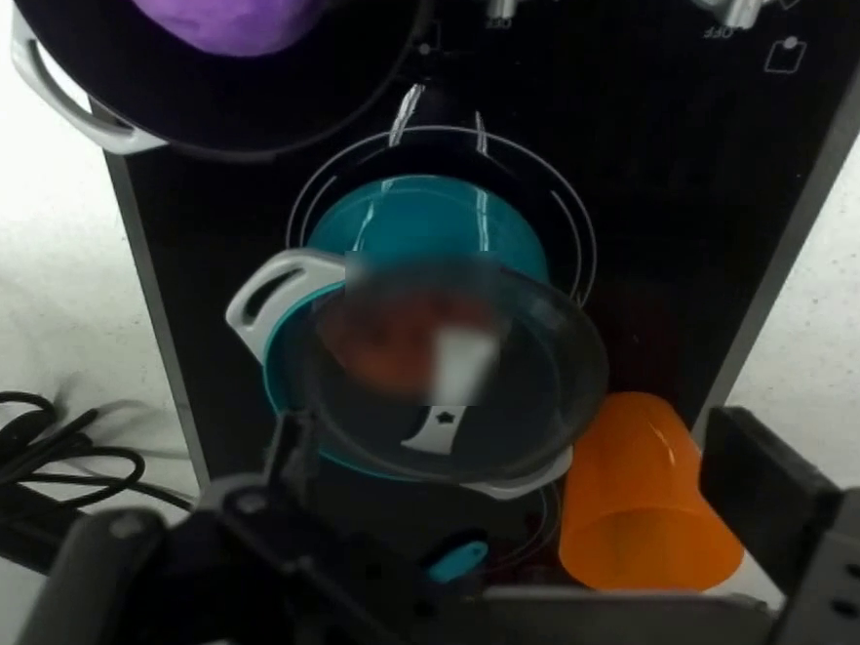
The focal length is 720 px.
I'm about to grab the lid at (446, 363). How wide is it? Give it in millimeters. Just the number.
118
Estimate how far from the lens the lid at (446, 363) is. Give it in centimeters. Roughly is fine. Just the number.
25
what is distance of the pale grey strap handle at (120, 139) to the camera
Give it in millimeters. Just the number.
224
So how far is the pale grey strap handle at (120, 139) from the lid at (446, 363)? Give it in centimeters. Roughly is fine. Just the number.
13
